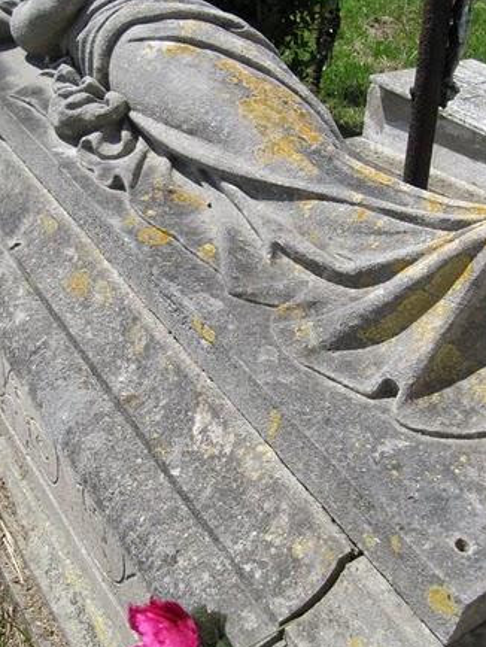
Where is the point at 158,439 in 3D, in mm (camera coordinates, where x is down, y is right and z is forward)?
(263, -192, 1888)

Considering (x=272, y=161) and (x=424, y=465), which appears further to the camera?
(x=272, y=161)

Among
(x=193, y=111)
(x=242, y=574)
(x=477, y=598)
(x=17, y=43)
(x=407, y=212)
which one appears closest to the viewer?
(x=477, y=598)

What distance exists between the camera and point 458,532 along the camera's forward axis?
1475 millimetres

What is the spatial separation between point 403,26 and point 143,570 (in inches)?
257

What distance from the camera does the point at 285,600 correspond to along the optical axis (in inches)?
61.9

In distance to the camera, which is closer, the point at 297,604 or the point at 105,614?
the point at 297,604

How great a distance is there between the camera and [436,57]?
9.59 ft

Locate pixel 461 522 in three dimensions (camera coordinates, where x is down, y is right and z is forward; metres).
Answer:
(0.36, 0.39, 1.50)

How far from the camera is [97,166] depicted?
2.44m

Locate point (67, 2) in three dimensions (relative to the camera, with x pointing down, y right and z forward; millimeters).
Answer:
(-1066, -582, 2747)

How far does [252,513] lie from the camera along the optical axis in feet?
5.57

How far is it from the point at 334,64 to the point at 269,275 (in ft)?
15.4

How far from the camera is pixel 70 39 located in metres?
2.84

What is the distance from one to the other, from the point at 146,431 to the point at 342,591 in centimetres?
60

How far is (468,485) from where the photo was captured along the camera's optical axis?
1.56m

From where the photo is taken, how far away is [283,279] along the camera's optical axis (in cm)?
200

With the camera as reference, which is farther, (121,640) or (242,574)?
(121,640)

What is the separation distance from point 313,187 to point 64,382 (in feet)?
2.63

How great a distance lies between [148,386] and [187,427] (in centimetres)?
17

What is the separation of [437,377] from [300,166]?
711mm

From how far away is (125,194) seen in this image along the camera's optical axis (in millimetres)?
2356

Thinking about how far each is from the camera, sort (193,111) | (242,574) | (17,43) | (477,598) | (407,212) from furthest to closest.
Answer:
(17,43)
(193,111)
(407,212)
(242,574)
(477,598)
